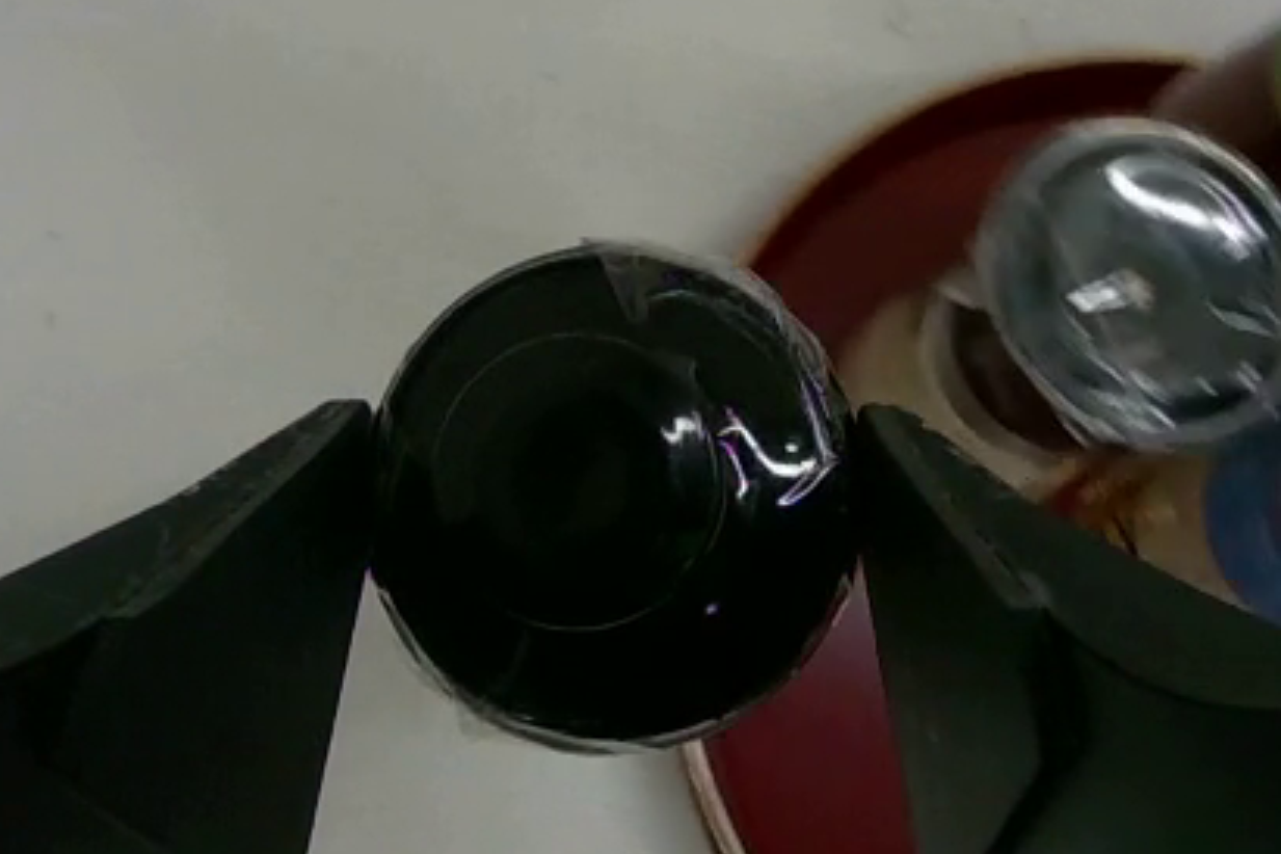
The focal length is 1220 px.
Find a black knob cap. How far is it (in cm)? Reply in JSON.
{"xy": [618, 546], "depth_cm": 12.9}
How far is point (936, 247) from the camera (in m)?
0.36
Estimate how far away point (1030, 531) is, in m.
0.10
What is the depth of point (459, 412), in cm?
13.6
